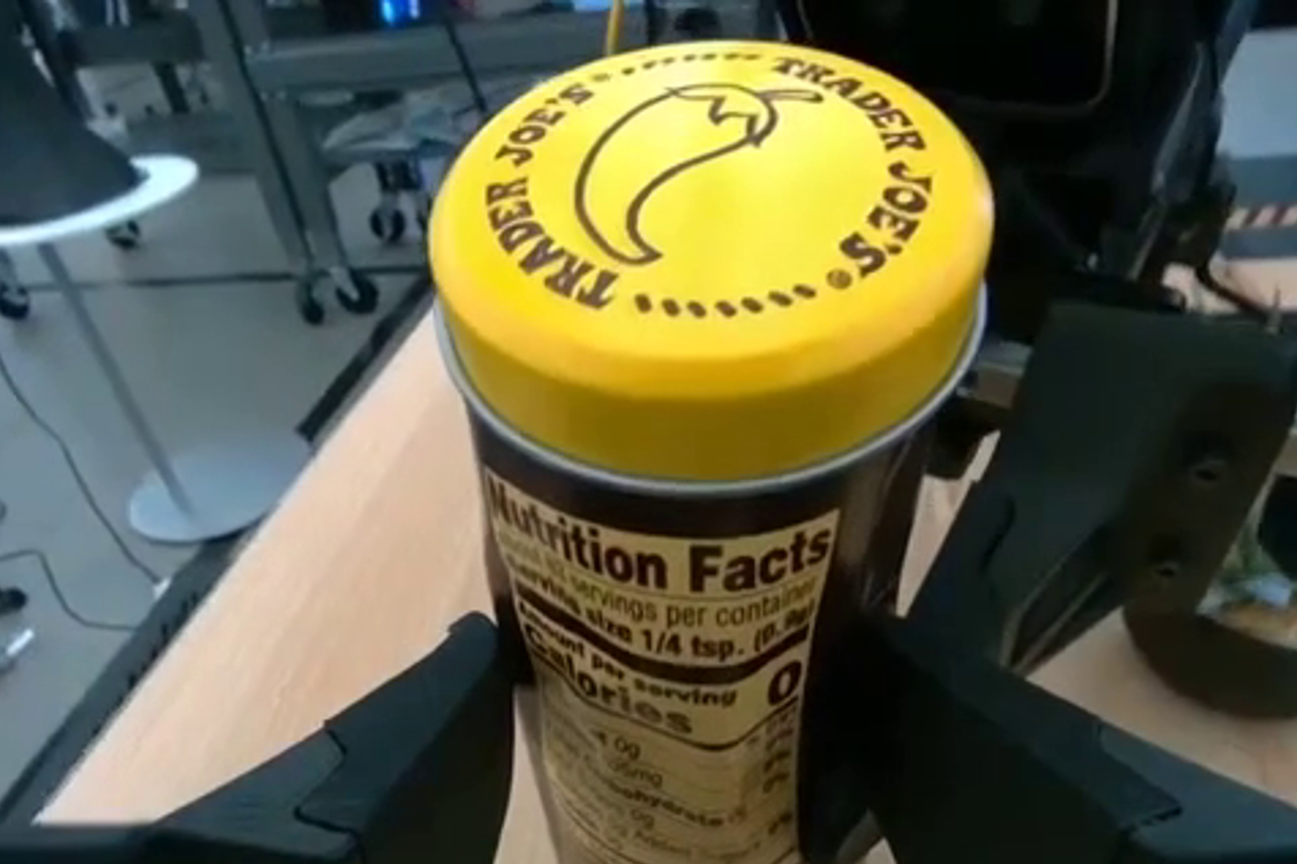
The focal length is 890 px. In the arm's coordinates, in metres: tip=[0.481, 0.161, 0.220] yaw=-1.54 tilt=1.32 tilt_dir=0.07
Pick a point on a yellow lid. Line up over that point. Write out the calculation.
Yellow lid: at (712, 216)
Spot straight below the gripper: (696, 654)
Error right in the picture ≈ 0.006 m
Error up in the picture ≈ -0.010 m (measured in the arm's xy plane; from this camera angle, the point appears above the landing spot)
Picture right, in the arm's axes = (cos(yaw), sin(yaw)) = (cos(-1.54), sin(-1.54)) = (0.031, -1.000)
Picture up, in the arm's axes = (-sin(yaw), cos(yaw)) = (1.000, 0.031)
Move = error right · picture right + error up · picture up = 0.006 · (0.031, -1.000) + (-0.010) · (1.000, 0.031) = (-0.010, -0.006) m
Target = tip + move = (0.481, 0.161) + (-0.010, -0.006) = (0.471, 0.155) m
Length of the move = √((-0.010)² + (-0.006)²) = 0.012 m
Already lined up (within 0.02 m)? 0.012 < 0.02, so yes
